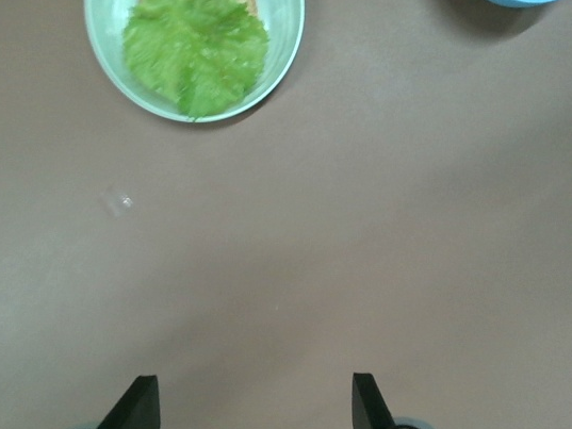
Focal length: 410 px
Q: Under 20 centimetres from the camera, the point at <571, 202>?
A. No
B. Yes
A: A
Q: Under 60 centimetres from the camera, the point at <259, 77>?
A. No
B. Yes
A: B
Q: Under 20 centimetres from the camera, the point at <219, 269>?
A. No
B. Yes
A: A
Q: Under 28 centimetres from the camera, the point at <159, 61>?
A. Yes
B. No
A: B
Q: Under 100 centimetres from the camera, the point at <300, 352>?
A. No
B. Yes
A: B
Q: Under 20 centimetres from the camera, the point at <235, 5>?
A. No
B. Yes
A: A
